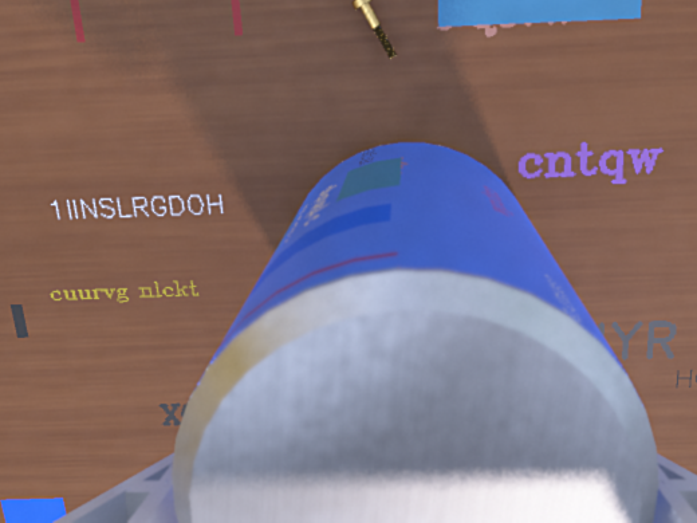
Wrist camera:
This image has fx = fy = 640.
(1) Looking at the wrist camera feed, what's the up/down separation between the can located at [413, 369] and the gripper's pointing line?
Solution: Up: 0.033m
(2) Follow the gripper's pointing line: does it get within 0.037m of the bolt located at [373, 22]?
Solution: No
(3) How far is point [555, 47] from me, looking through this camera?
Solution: Approx. 0.184m
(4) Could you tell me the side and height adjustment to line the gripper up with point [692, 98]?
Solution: Right: 0.081m and up: 0.060m
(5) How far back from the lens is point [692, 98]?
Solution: Approx. 0.187m
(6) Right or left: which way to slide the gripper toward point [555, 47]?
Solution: Right
